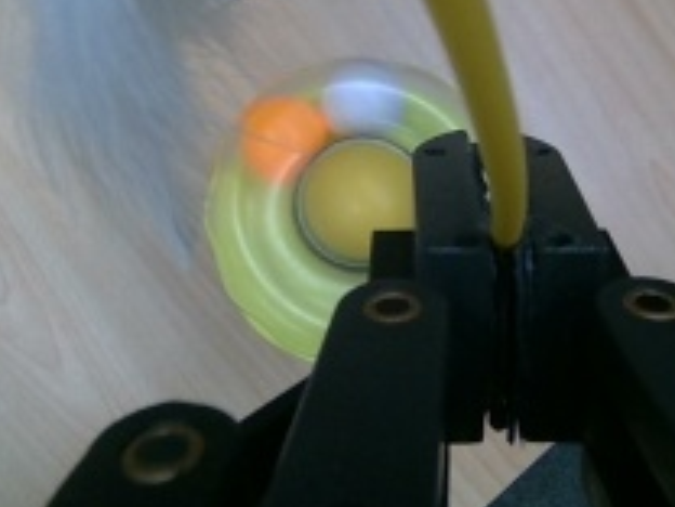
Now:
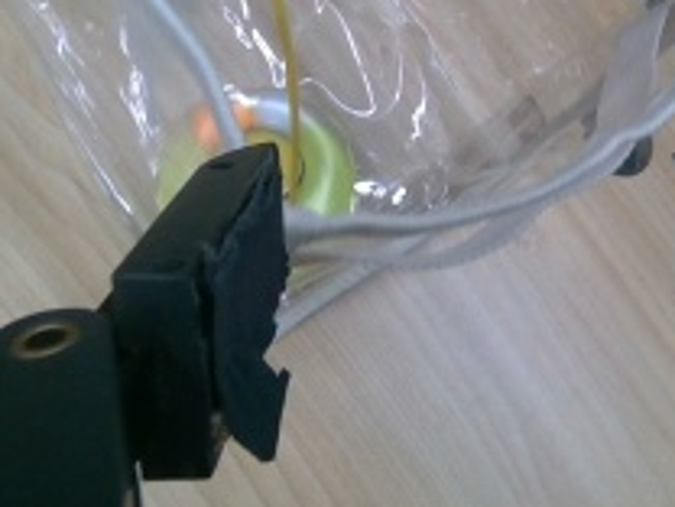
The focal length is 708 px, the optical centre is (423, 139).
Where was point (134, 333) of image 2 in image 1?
on the gripper
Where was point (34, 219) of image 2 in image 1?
out of view
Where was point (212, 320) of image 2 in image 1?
on the gripper
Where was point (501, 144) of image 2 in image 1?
out of view
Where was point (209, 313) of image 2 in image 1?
on the gripper
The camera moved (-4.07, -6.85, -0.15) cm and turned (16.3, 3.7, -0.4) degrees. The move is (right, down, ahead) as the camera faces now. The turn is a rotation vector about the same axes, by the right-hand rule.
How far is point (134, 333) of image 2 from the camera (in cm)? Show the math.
Match in image 1: it moves with the camera, so can't triangulate
Depth ≈ 6.8 cm
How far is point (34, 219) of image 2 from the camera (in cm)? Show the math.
Match in image 1: out of view, so can't triangulate
Depth ≈ 32.2 cm
